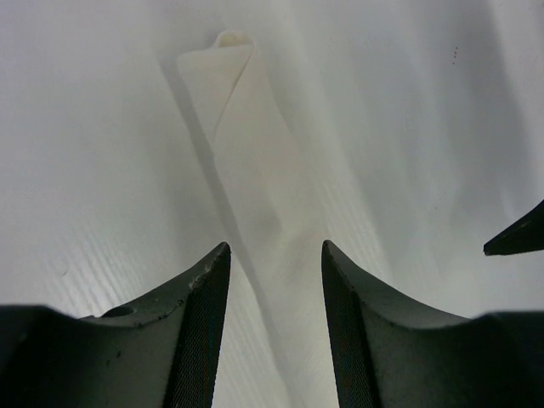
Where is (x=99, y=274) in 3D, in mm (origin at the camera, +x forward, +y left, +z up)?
(183, 98, -38)

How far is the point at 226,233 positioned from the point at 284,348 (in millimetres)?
87

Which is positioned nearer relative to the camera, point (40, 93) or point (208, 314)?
point (208, 314)

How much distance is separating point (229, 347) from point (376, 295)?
147 millimetres

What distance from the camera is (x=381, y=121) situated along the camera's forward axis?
234 millimetres

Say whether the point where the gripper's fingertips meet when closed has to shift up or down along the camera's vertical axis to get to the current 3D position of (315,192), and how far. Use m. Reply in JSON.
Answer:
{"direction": "up", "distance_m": 0.027}

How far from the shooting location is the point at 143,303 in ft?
0.264

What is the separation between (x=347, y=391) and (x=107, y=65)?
7.56 inches

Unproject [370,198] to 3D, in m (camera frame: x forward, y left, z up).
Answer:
(0.235, -0.066, 0.005)

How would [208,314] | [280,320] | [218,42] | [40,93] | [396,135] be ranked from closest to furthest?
1. [208,314]
2. [40,93]
3. [218,42]
4. [280,320]
5. [396,135]

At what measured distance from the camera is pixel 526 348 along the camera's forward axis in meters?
0.033

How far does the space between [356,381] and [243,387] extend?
0.498 ft

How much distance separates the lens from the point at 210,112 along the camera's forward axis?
0.198 meters

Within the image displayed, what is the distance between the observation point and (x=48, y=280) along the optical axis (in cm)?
17.6

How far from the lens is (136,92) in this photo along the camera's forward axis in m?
0.185

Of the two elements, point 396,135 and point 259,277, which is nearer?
point 259,277

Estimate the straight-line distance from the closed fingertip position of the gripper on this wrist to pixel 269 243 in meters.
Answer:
0.064

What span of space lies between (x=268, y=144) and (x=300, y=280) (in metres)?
0.091

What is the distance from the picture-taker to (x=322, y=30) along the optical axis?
21.8 centimetres

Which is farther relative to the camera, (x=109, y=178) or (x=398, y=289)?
(x=398, y=289)

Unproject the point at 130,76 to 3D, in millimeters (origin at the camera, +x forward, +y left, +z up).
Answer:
(184, 81, 71)

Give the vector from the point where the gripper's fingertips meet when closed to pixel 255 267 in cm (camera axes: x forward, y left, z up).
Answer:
(6.1, 1.2, -2.0)

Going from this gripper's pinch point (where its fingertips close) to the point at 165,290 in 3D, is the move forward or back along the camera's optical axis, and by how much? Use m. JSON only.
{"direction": "back", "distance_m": 0.058}

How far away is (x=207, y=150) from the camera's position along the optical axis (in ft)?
0.651

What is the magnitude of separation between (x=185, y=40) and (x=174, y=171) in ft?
0.250

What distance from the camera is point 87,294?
18.2cm

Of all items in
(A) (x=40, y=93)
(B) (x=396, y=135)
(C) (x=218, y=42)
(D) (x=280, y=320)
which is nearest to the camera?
(A) (x=40, y=93)
